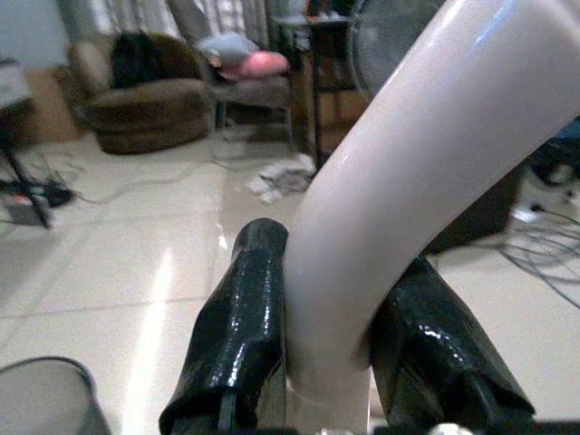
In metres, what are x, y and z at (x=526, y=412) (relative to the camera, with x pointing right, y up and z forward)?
(0.043, -0.036, 0.066)

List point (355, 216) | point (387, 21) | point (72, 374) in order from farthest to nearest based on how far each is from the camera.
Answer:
point (387, 21) > point (72, 374) > point (355, 216)

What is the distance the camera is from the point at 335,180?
0.064 meters

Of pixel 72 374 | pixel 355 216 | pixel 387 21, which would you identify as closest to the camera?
pixel 355 216

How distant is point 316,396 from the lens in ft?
0.259

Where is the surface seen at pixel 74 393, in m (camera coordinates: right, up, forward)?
(-0.364, -0.303, 0.617)

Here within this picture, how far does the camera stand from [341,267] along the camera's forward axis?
0.206ft

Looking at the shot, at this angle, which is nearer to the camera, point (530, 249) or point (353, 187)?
point (353, 187)

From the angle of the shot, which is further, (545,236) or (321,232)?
(545,236)

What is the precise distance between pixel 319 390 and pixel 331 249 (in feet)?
0.113

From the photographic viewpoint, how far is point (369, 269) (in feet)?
0.205

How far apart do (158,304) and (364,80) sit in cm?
83.8

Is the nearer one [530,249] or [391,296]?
[391,296]

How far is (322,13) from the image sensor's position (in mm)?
1267

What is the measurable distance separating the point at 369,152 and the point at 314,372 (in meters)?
0.045

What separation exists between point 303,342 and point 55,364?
677 millimetres

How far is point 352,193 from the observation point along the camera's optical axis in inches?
2.40

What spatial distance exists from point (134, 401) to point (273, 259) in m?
0.883

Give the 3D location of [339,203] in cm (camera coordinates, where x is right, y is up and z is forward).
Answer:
(0.8, 0.2, 6.2)

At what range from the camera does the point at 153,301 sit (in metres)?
1.030

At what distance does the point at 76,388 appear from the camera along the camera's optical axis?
0.606m

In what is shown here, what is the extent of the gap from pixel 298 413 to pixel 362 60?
1015mm

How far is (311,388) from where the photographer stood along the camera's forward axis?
78mm
